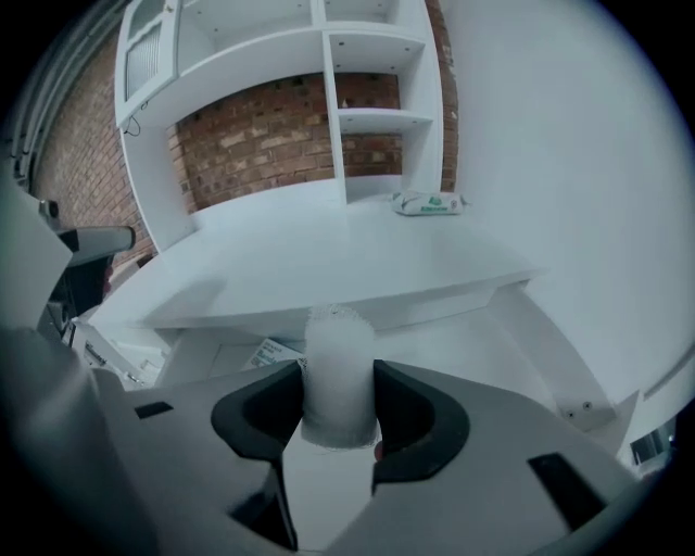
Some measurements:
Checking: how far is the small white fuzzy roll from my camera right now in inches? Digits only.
3.5
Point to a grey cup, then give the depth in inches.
No grey cup in this image.
